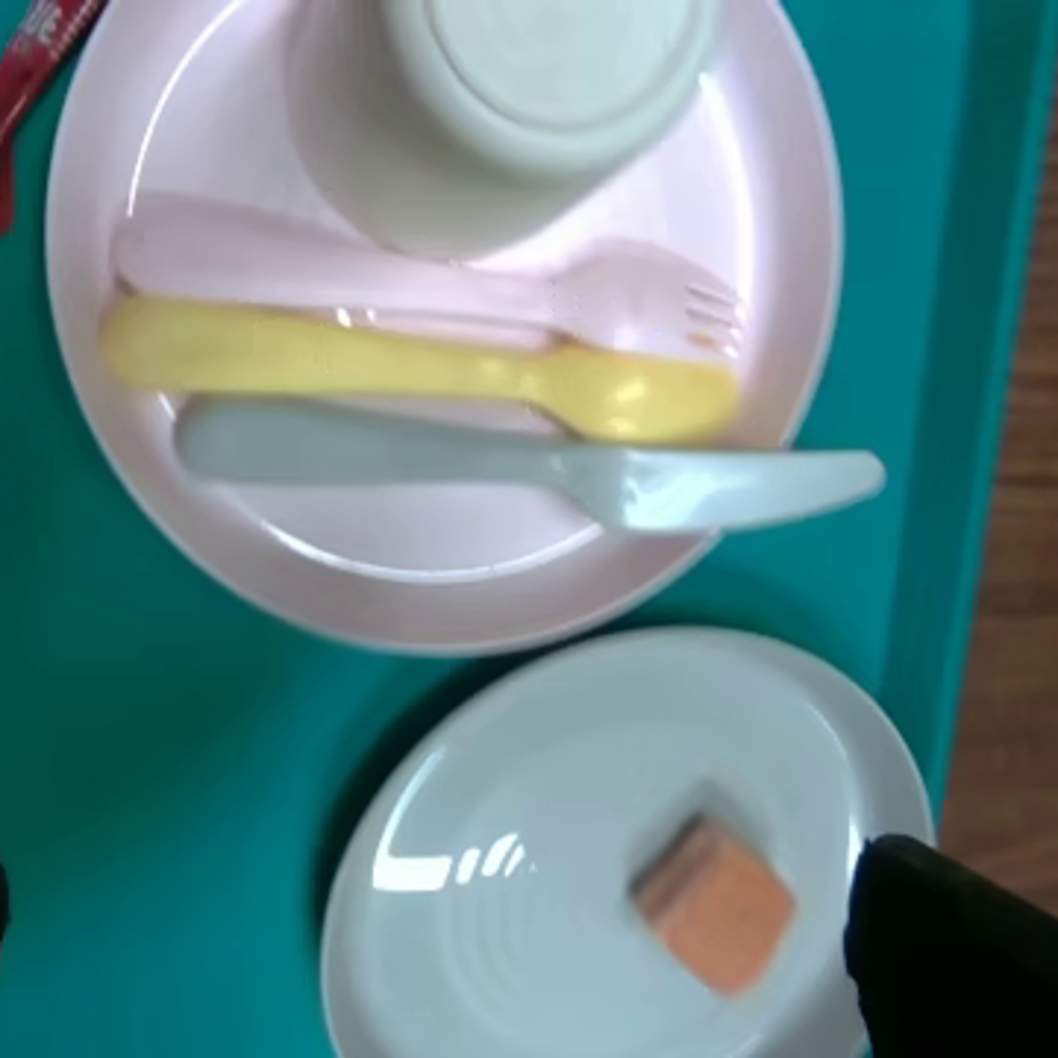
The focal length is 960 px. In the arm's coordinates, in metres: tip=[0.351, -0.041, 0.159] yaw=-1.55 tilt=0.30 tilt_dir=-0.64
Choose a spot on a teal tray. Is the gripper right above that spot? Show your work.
Teal tray: pixel (77, 703)
Spot straight below the gripper: (314, 535)
Error right in the image ~ -0.061 m
Error up in the image ~ -0.045 m
Image right, in the arm's axes = (cos(yaw), sin(yaw)) = (cos(-1.55), sin(-1.55)) = (0.021, -1.000)
Image up, in the arm's axes = (-sin(yaw), cos(yaw)) = (1.000, 0.021)
Move = error right * image right + error up * image up = -0.061 * (0.021, -1.000) + (-0.045) * (1.000, 0.021) = (-0.046, 0.060) m
Target = tip + move = (0.351, -0.041) + (-0.046, 0.060) = (0.305, 0.019) m
Length of the move = sqrt((-0.046)**2 + 0.060**2) = 0.076 m
Lined up (within 0.02 m)? 0.076 >= 0.02, so no
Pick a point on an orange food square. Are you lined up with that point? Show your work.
Orange food square: pixel (715, 900)
Spot straight below the gripper: (314, 535)
Error right in the image ~ 0.110 m
Error up in the image ~ -0.105 m
Image right, in the arm's axes = (cos(yaw), sin(yaw)) = (cos(-1.55), sin(-1.55)) = (0.021, -1.000)
Image up, in the arm's axes = (-sin(yaw), cos(yaw)) = (1.000, 0.021)
Move = error right * image right + error up * image up = 0.110 * (0.021, -1.000) + (-0.105) * (1.000, 0.021) = (-0.103, -0.112) m
Target = tip + move = (0.351, -0.041) + (-0.103, -0.112) = (0.248, -0.153) m
Length of the move = sqrt((-0.103)**2 + (-0.112)**2) = 0.152 m
Lined up (within 0.02 m)? 0.152 >= 0.02, so no
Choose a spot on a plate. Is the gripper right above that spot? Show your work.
Plate: pixel (495, 956)
Spot straight below the gripper: (314, 535)
Error right in the image ~ 0.052 m
Error up in the image ~ -0.132 m
Image right, in the arm's axes = (cos(yaw), sin(yaw)) = (cos(-1.55), sin(-1.55)) = (0.021, -1.000)
Image up, in the arm's axes = (-sin(yaw), cos(yaw)) = (1.000, 0.021)
Move = error right * image right + error up * image up = 0.052 * (0.021, -1.000) + (-0.132) * (1.000, 0.021) = (-0.131, -0.055) m
Target = tip + move = (0.351, -0.041) + (-0.131, -0.055) = (0.220, -0.096) m
Length of the move = sqrt((-0.131)**2 + (-0.055)**2) = 0.142 m
Lined up (within 0.02 m)? 0.142 >= 0.02, so no
